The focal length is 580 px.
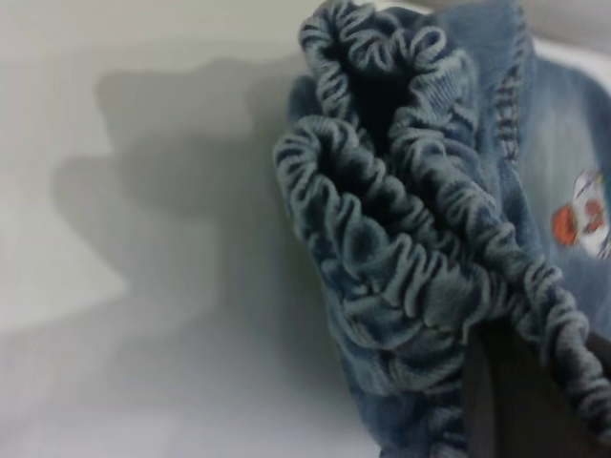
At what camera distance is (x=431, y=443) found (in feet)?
0.482

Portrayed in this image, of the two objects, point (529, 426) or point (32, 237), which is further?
point (32, 237)

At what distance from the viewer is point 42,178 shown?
6.79 inches

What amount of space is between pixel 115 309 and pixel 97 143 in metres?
0.053

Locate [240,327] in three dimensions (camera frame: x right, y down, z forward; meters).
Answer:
(-0.026, 0.034, 0.214)

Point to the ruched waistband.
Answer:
(400, 230)

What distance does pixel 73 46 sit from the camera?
0.184m

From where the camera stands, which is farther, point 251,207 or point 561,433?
point 251,207

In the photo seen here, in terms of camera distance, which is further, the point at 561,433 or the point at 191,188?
the point at 191,188

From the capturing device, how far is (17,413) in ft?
0.530

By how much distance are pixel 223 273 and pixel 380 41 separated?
9.7cm

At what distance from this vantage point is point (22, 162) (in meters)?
0.169

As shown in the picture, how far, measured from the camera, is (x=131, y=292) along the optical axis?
18.8cm

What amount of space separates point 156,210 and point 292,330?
0.073 metres

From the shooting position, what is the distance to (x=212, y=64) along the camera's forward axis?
8.64 inches

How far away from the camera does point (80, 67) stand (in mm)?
184

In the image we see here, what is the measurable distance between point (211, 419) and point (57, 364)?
0.057 m

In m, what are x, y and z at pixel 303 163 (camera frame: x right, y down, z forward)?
(-0.002, -0.018, 0.145)
